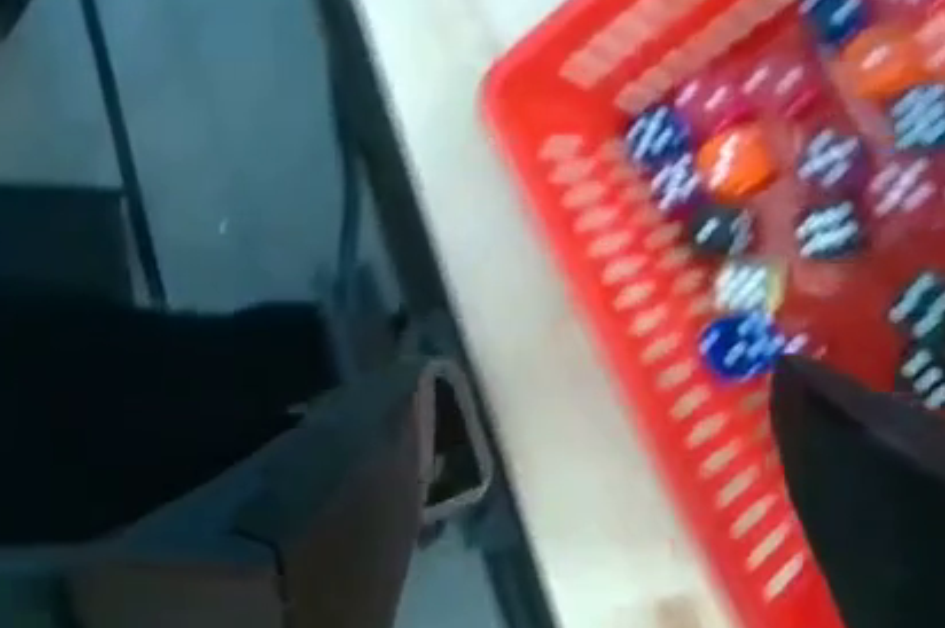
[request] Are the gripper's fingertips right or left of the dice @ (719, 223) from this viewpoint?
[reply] left
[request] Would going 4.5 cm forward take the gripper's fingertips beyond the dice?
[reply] no
